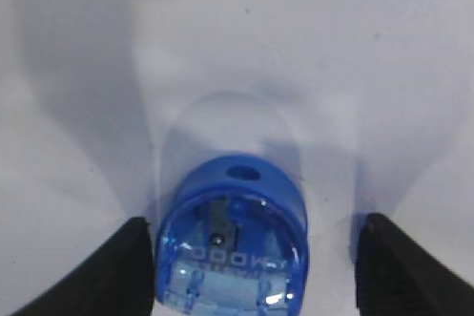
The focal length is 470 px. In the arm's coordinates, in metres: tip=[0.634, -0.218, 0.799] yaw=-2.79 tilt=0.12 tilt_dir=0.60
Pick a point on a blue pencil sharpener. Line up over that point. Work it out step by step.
Blue pencil sharpener: pixel (233, 243)
Where the gripper would land: (250, 229)
Error right in the picture ~ -0.002 m
Error up in the picture ~ 0.006 m (measured parallel to the ground, though from here the point appears below the landing spot)
Picture right, in the arm's axes = (cos(yaw), sin(yaw)) = (cos(-2.79), sin(-2.79)) = (-0.939, -0.344)
Picture up, in the arm's axes = (-sin(yaw), cos(yaw)) = (0.344, -0.939)
Move = error right * picture right + error up * picture up = -0.002 * (-0.939, -0.344) + 0.006 * (0.344, -0.939) = (0.004, -0.005) m
Target = tip + move = (0.634, -0.218) + (0.004, -0.005) = (0.638, -0.223) m
Length of the move = sqrt(0.004**2 + (-0.005)**2) = 0.006 m
Lined up before the move (within 0.02 m)? 0.006 < 0.02, so yes
